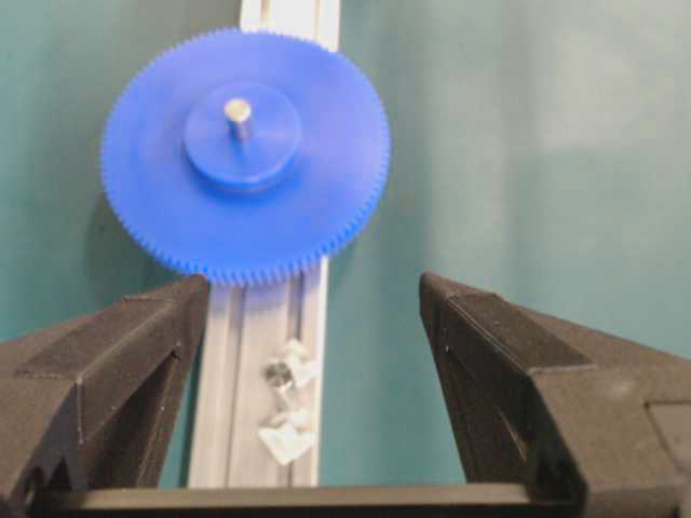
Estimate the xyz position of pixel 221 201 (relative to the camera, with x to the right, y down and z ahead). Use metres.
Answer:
(-0.058, -0.028, 0.356)

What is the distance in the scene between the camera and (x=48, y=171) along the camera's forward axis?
429 mm

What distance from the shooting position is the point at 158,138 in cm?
37.2

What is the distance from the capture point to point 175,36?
0.47m

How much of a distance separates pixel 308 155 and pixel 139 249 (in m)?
0.12

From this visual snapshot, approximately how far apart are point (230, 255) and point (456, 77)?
0.678ft

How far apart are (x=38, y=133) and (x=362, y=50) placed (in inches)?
8.62

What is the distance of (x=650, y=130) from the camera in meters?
0.43

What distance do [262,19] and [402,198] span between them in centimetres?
15.3

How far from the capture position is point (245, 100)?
1.218ft

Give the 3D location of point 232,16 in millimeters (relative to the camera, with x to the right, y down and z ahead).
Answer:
(-70, -166, 478)

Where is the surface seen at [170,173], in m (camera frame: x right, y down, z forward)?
(-0.086, -0.043, 0.364)

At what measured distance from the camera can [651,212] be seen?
0.41 meters

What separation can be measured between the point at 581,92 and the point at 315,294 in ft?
0.75

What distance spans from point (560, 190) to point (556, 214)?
17mm

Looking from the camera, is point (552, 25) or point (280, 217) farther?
point (552, 25)

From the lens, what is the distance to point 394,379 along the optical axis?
37.0cm

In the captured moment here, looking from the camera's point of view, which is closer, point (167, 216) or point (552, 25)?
point (167, 216)

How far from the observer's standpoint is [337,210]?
0.36 metres

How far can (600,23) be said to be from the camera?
0.47 m

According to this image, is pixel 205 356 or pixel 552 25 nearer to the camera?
pixel 205 356
